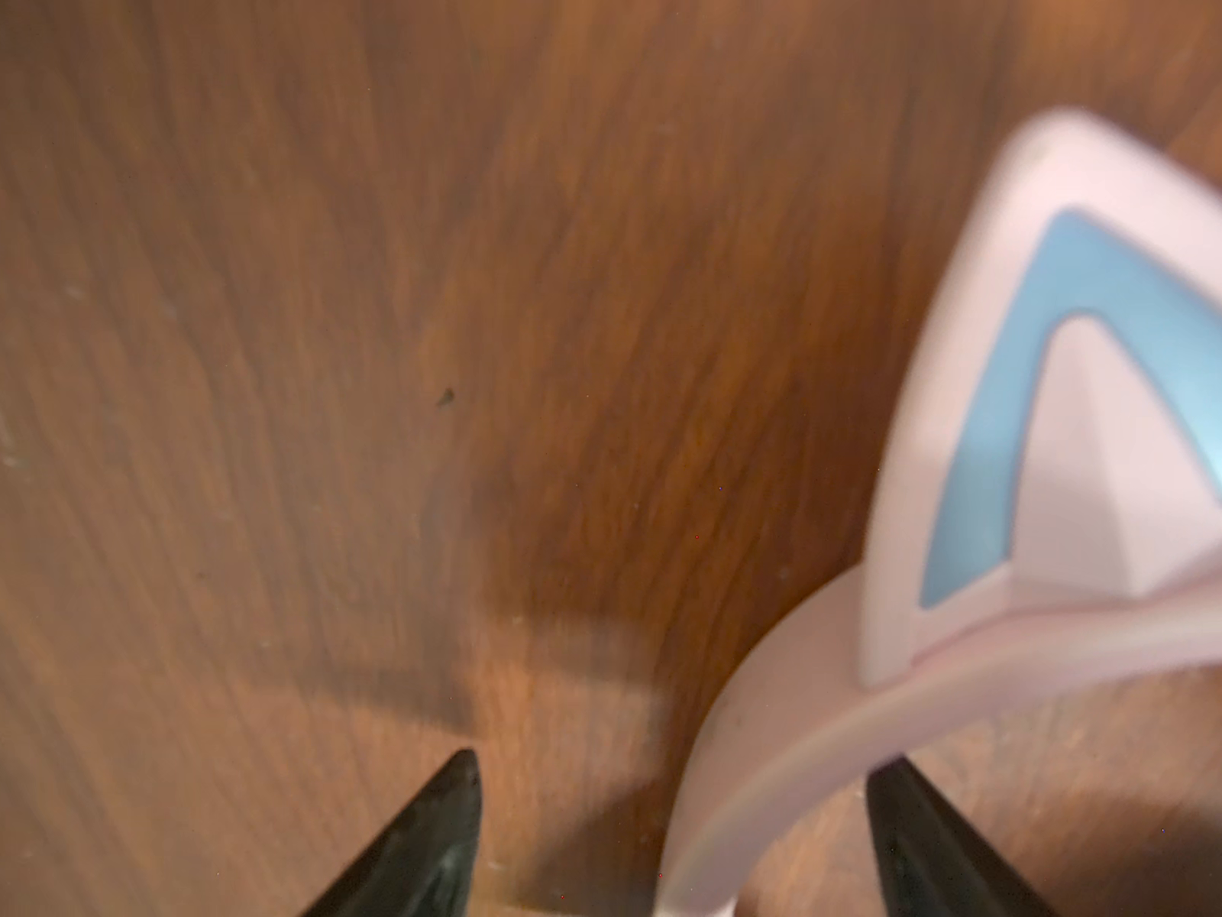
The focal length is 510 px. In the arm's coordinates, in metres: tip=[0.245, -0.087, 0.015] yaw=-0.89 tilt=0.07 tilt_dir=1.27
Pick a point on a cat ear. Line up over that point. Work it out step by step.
Cat ear: pixel (1160, 415)
Going straight down, the gripper lands at: (674, 741)
Error right in the image ≈ 0.051 m
Error up in the image ≈ 0.068 m
Image right, in the arm's axes = (cos(yaw), sin(yaw)) = (cos(-0.89), sin(-0.89)) = (0.629, -0.777)
Image up, in the arm's axes = (-sin(yaw), cos(yaw)) = (0.777, 0.629)
Move = error right * image right + error up * image up = 0.051 * (0.629, -0.777) + 0.068 * (0.777, 0.629) = (0.085, 0.003) m
Goal = tip + move = (0.245, -0.087) + (0.085, 0.003) = (0.330, -0.084) m
Distance to move = sqrt(0.085^2 + 0.003^2) = 0.085 m
Lined up already (within 0.02 m)? 0.085 >= 0.02, so no
